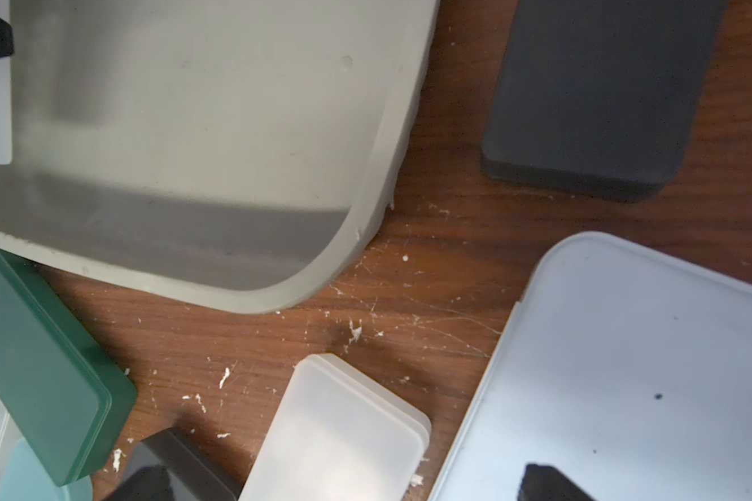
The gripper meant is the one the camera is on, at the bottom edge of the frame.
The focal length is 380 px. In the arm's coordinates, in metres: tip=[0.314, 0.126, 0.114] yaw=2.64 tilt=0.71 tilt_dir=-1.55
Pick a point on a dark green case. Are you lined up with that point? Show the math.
Dark green case: pixel (35, 367)
Going straight down, the gripper lands at: (396, 423)
Error right in the image ≈ -0.249 m
Error up in the image ≈ 0.012 m
Image right, in the arm's axes = (cos(yaw), sin(yaw)) = (cos(2.64), sin(2.64)) = (-0.877, 0.481)
Image up, in the arm's axes = (-sin(yaw), cos(yaw)) = (-0.481, -0.877)
Move = error right × image right + error up × image up = -0.249 × (-0.877, 0.481) + 0.012 × (-0.481, -0.877) = (0.213, -0.130) m
Target = tip + move = (0.314, 0.126) + (0.213, -0.130) = (0.527, -0.004) m
Distance to move = √(0.213² + (-0.130)²) = 0.250 m
Lined up (within 0.02 m)? 0.250 ≥ 0.02, so no
